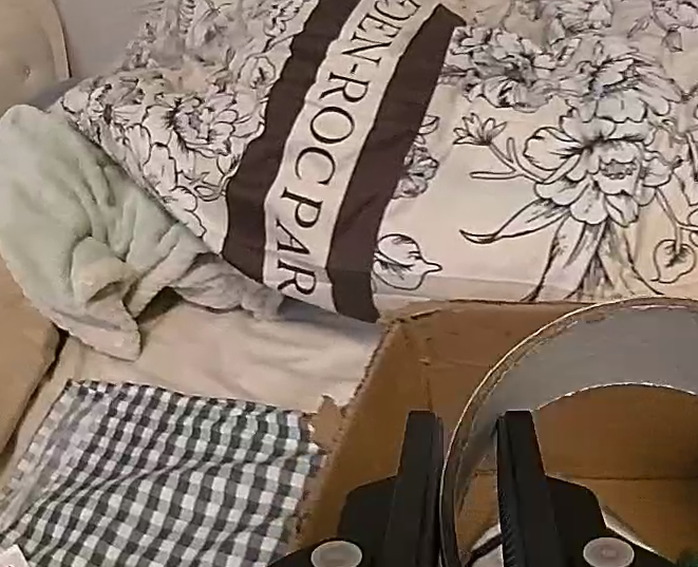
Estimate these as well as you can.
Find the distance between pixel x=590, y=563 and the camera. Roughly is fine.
Pixel x=590, y=563 is at a depth of 7 cm.
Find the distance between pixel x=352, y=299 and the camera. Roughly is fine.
Pixel x=352, y=299 is at a depth of 51 cm.
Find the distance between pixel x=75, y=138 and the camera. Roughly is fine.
Pixel x=75, y=138 is at a depth of 64 cm.
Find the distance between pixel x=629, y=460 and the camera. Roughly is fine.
Pixel x=629, y=460 is at a depth of 39 cm.
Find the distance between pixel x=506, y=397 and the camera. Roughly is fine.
Pixel x=506, y=397 is at a depth of 11 cm.
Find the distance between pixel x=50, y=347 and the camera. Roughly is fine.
Pixel x=50, y=347 is at a depth of 61 cm.
